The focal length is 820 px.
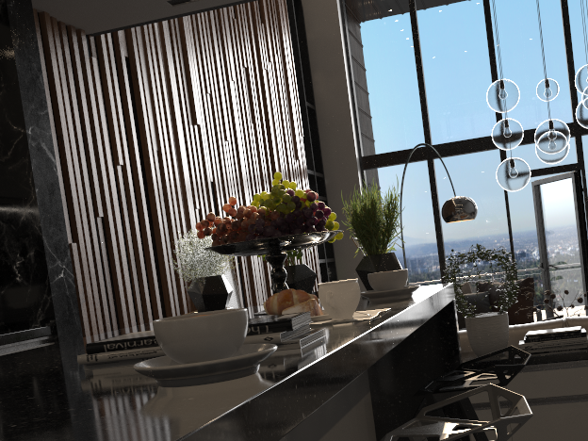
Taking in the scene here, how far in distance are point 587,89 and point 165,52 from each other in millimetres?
2850

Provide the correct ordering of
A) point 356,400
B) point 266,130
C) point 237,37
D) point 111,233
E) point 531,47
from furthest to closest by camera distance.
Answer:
point 531,47
point 266,130
point 237,37
point 111,233
point 356,400

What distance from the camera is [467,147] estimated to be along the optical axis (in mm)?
9916

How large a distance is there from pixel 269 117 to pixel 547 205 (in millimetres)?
4306

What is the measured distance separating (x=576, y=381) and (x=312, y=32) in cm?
725

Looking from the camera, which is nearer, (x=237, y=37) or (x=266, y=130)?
(x=237, y=37)

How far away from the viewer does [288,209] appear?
215cm

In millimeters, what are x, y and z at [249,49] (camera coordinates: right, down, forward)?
(-380, -1451, 7369)

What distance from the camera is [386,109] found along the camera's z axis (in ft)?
33.8

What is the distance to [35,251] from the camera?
3.64m

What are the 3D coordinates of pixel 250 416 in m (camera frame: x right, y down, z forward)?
(-0.04, 0.16, 0.68)

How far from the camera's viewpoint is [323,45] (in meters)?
10.3

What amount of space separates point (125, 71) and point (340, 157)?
545cm

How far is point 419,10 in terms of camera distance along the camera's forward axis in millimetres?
10222

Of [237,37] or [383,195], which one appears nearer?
[237,37]

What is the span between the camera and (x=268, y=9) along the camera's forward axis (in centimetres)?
818

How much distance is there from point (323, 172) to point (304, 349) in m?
9.18

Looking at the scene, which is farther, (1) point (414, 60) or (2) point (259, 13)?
(1) point (414, 60)

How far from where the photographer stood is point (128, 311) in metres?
4.52

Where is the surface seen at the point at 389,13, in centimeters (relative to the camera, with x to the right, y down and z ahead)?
(116, -246, 1033)

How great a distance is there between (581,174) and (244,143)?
4.63 metres

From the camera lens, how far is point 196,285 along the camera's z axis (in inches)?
101

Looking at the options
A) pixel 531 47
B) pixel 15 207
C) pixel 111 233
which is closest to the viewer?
pixel 15 207
